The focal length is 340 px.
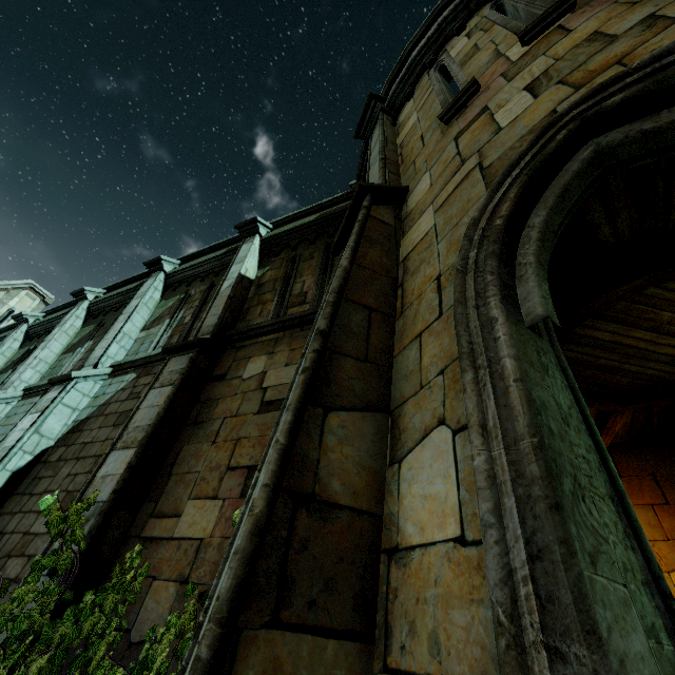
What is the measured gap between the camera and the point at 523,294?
6.57 feet

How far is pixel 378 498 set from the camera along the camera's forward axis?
1908 mm

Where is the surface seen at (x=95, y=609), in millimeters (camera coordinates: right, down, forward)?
(-2363, 2651, 3295)

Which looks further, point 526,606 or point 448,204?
point 448,204

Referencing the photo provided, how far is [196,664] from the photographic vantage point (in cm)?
119

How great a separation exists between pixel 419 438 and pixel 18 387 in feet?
40.2

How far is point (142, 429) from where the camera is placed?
16.8 feet

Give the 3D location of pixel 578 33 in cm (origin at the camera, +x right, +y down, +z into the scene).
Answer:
(210, -265, 294)

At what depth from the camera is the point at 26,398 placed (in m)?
9.40

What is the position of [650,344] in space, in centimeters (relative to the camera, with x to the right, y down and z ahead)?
(515, 11, 556)

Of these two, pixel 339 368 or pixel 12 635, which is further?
pixel 12 635

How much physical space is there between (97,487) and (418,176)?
599 centimetres

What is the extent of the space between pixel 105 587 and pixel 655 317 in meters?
7.89

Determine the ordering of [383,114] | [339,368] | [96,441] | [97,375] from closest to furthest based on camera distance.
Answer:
[339,368] < [96,441] < [383,114] < [97,375]

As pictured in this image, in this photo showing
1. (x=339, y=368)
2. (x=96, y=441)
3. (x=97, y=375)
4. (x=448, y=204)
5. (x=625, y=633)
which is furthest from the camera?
(x=97, y=375)

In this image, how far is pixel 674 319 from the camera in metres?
5.12

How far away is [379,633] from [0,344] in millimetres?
17135

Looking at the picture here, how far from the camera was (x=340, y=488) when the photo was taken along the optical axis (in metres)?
1.86

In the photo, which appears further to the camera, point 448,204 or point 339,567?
point 448,204

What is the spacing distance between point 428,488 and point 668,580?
8.96 metres

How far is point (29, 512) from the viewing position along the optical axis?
561cm

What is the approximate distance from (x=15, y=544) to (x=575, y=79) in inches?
347

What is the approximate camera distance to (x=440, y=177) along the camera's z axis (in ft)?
11.8
